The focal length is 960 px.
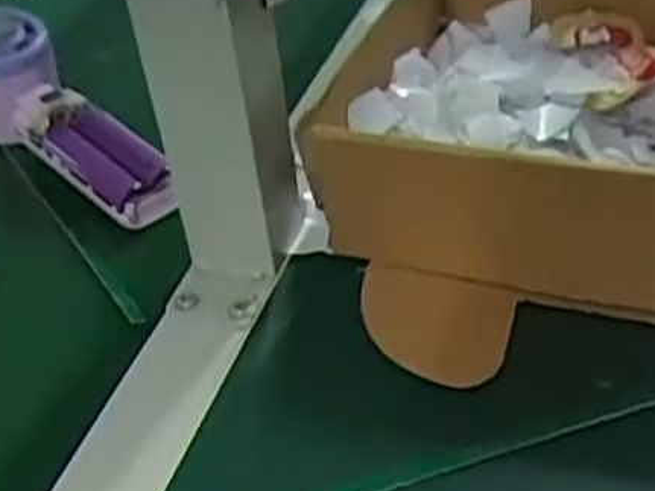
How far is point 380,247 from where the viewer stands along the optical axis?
41.3 cm

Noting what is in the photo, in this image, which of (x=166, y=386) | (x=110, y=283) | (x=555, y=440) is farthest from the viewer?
(x=110, y=283)

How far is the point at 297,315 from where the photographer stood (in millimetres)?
407

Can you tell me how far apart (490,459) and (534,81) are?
0.683 ft

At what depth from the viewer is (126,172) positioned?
0.48m

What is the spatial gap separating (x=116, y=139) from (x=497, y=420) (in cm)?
24.6

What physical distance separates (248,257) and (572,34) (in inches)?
8.52

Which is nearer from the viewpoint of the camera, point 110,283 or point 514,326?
point 514,326

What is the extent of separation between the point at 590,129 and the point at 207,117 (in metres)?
0.18

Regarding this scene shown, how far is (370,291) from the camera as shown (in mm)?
435

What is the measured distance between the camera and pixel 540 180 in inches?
14.04

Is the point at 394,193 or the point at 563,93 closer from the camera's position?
the point at 394,193

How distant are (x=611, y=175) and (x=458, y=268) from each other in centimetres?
8.7

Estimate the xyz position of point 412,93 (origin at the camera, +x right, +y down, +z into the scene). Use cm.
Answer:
(4.2, -7.4, 47.1)

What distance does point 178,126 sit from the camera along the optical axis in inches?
15.52

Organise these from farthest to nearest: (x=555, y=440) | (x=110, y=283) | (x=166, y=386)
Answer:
(x=110, y=283), (x=166, y=386), (x=555, y=440)

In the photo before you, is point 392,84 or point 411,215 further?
point 392,84

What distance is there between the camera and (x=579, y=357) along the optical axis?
0.38 m

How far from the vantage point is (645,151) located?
436mm

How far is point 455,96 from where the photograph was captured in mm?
461

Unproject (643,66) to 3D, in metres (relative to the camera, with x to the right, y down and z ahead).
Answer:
(0.152, -0.087, 0.461)

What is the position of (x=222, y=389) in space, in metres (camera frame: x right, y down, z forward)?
(-0.042, 0.058, 0.386)

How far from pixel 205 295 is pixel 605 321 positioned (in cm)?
17.0
